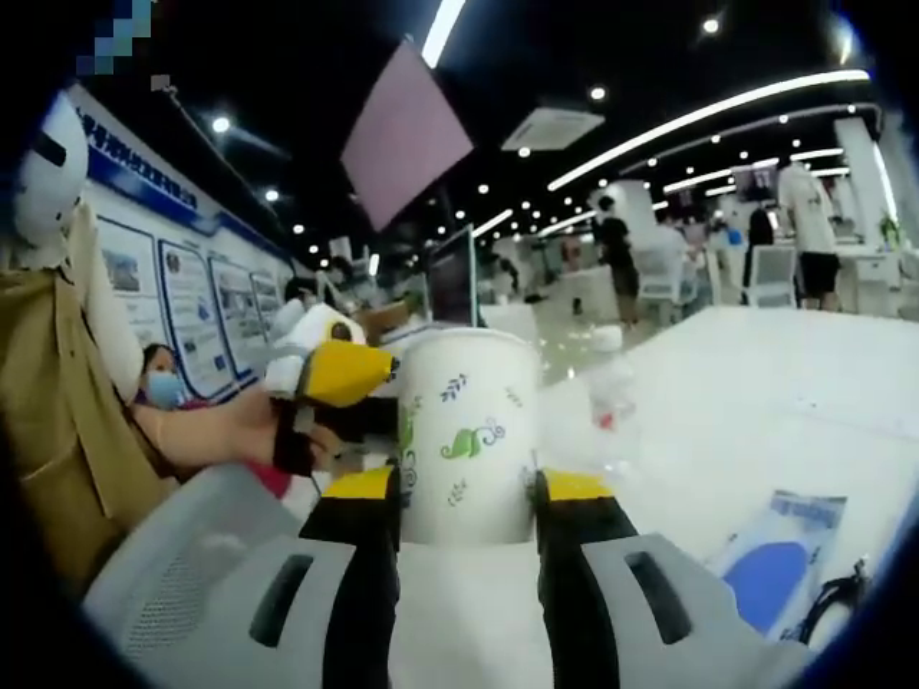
Measured across, the cream paper cup at pixel (467, 398) comes to 5cm.
The cream paper cup at pixel (467, 398) is at a depth of 11cm.
